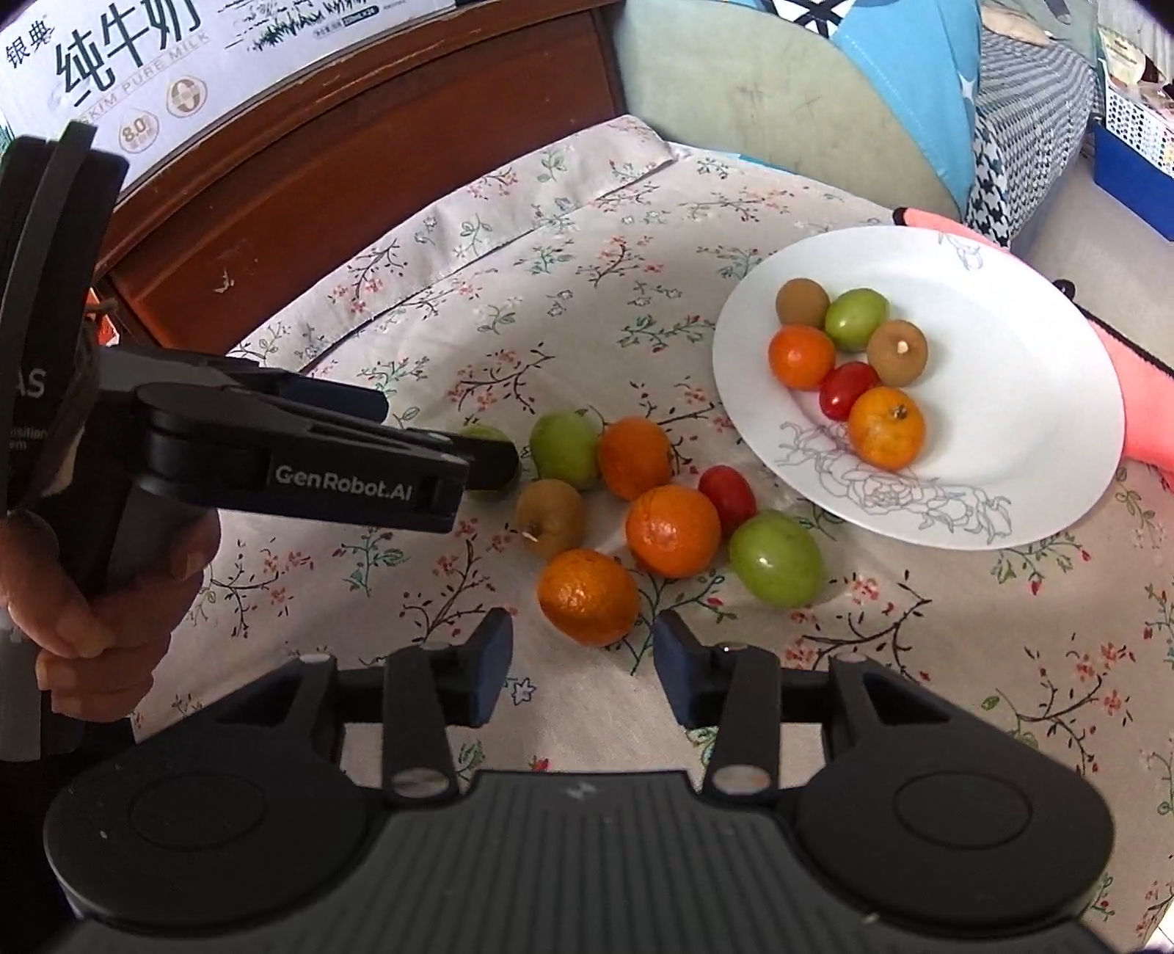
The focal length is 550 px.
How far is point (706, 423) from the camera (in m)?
0.229
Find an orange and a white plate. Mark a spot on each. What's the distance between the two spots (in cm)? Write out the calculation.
Orange: pixel (587, 596), depth ≈ 16.7 cm
White plate: pixel (1028, 366), depth ≈ 19.2 cm
Gap across the image ≈ 23.4 cm
Depth gap = 19.2 − 16.7 = 2.5 cm
Total distance = √(gap across the image² + depth gap²) = √(23.4² + 2.5²) = 23.5 cm
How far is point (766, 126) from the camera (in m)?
0.352
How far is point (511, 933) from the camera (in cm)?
3.5
